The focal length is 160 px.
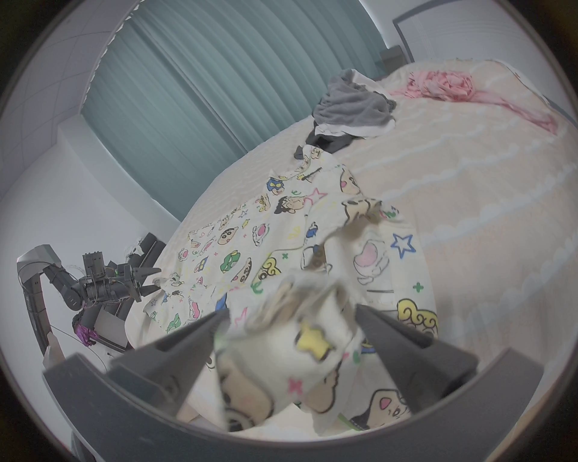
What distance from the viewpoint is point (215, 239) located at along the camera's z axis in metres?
0.38

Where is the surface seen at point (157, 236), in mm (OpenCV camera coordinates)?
(-1868, 69, 1823)

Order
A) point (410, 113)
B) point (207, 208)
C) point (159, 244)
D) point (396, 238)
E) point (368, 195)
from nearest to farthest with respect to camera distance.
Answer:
point (396, 238), point (368, 195), point (410, 113), point (207, 208), point (159, 244)

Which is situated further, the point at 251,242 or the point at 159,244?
the point at 159,244

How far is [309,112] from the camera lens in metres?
1.20

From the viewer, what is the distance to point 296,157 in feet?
1.38

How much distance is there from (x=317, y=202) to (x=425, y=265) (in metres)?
0.13

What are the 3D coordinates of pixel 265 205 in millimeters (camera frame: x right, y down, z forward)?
(-47, -52, 313)

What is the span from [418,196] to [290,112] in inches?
58.69

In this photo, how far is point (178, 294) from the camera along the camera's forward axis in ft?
0.80

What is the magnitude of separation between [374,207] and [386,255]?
45 millimetres

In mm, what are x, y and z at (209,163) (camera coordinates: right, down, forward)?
(-901, -776, 1579)

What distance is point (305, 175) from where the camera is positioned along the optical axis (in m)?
0.30

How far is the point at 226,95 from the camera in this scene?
1069 mm

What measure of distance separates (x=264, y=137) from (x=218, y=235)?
4.464 feet

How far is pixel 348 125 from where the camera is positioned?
1.024ft

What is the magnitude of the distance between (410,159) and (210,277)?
1.238ft

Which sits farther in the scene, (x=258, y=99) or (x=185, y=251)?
(x=258, y=99)

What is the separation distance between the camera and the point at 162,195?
184.5cm

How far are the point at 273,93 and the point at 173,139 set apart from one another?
1.18m

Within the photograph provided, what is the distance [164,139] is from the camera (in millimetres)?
1295

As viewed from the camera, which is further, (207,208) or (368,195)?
(207,208)

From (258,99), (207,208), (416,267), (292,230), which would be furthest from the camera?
(258,99)
